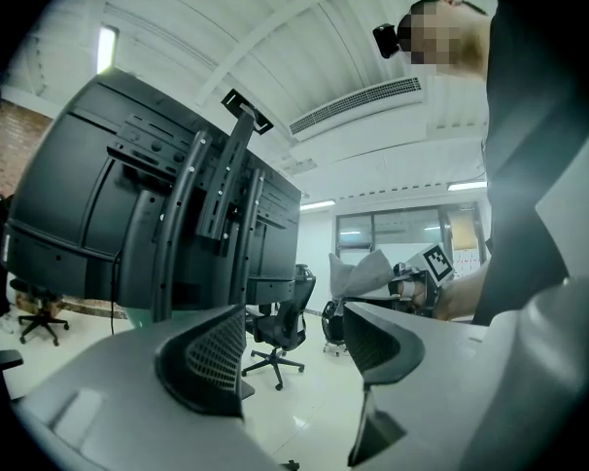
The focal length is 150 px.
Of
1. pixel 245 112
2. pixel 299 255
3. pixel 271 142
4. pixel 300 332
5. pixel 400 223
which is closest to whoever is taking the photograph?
pixel 245 112

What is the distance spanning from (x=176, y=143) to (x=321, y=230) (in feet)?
12.791

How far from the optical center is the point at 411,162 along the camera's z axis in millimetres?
1940

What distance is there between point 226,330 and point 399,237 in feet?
12.950

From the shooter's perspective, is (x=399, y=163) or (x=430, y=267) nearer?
(x=430, y=267)

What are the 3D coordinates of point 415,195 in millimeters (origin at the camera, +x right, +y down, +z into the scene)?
(2678, -896, 2643)

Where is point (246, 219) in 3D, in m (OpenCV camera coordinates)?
(-0.151, -0.051, 0.447)

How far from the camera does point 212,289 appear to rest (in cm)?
42.3

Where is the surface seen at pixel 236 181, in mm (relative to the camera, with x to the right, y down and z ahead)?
(-198, -185, 467)

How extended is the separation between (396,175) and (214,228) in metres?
3.191

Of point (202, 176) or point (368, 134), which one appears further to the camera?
point (368, 134)

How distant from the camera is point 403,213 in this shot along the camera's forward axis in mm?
3113

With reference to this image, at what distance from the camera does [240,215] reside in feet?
1.639

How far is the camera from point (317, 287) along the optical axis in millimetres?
3706

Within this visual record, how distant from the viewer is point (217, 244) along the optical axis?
45.5cm

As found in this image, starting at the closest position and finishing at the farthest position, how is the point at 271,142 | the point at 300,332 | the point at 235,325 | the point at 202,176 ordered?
the point at 235,325
the point at 202,176
the point at 300,332
the point at 271,142

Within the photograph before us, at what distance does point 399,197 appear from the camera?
9.378 feet

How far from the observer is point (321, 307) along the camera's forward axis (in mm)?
3514

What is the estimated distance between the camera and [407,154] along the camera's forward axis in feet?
5.901

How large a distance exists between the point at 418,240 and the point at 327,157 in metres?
2.891

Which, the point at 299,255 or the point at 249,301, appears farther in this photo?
the point at 299,255

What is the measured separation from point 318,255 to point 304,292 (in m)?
2.571

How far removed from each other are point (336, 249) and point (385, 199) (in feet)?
5.682
